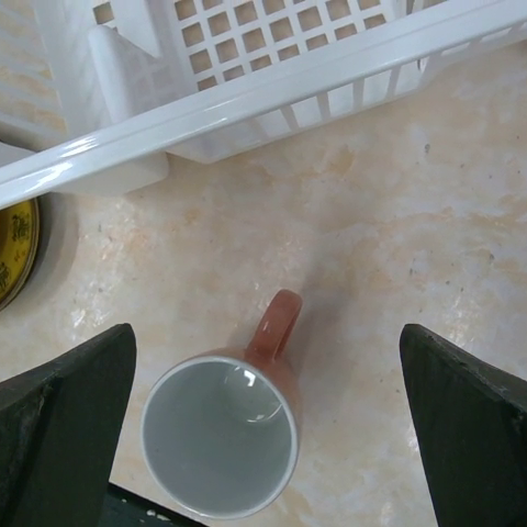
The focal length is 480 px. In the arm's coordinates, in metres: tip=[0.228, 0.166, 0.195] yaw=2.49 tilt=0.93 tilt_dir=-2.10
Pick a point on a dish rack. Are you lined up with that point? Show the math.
Dish rack: pixel (110, 82)
Going straight down, the gripper lands at: (314, 310)
Error right in the picture ≈ -0.095 m
Error up in the picture ≈ 0.118 m
Picture right, in the arm's axes = (cos(yaw), sin(yaw)) = (cos(2.49), sin(2.49)) = (-0.795, 0.606)
Picture up, in the arm's axes = (-sin(yaw), cos(yaw)) = (-0.606, -0.795)
Move = error right × picture right + error up × picture up = -0.095 × (-0.795, 0.606) + 0.118 × (-0.606, -0.795) = (0.004, -0.151) m
New position = tip + move = (0.228, 0.166) + (0.004, -0.151) = (0.232, 0.015) m
Distance to move = √(0.004² + (-0.151)²) = 0.151 m
Lined up (within 0.02 m)? 0.151 ≥ 0.02, so no
